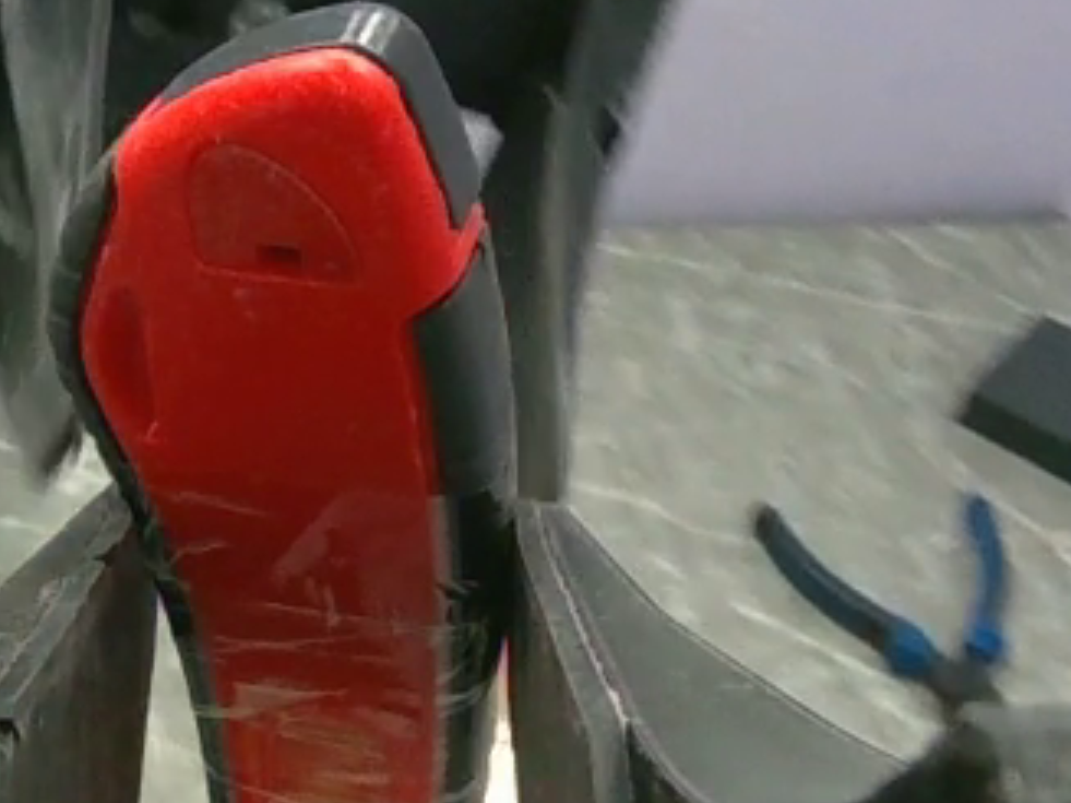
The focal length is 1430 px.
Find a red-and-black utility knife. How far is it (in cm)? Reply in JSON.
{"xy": [283, 326], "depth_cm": 11.7}
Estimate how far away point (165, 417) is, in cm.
12.4
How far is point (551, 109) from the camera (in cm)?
28.0
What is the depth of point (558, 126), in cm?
27.8
